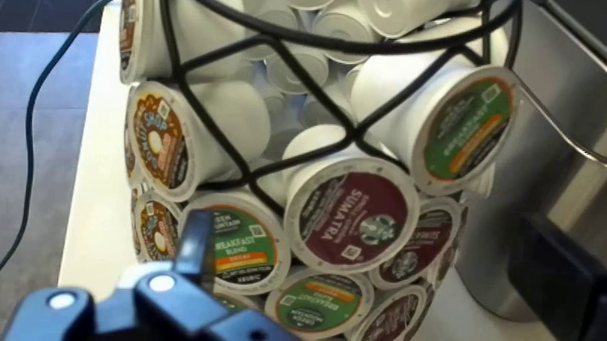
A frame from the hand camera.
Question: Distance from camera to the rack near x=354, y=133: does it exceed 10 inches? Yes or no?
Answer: No.

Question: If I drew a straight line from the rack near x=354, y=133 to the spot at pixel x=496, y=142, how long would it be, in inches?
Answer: 2.2 inches.

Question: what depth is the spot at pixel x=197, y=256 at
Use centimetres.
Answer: 12.6 centimetres.

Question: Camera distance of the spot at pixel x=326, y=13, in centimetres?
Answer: 29.9 centimetres.

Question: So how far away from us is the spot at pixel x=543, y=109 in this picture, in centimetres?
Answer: 34.1 centimetres.

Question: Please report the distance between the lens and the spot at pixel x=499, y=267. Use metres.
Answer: 0.406 metres.

